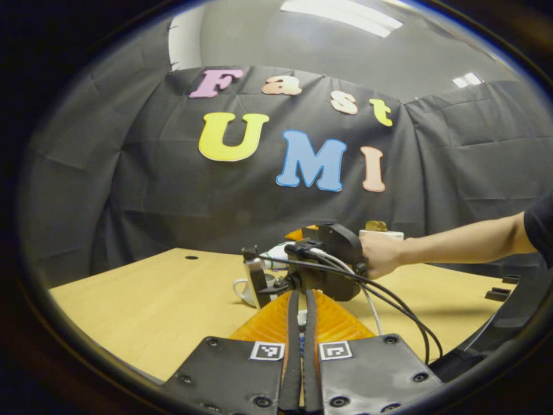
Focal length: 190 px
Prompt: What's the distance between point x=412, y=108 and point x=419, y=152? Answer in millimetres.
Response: approx. 521 millimetres

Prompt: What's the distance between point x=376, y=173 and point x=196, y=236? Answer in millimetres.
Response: approx. 1059 millimetres

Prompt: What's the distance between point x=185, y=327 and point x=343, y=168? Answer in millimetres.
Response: approx. 1015 millimetres

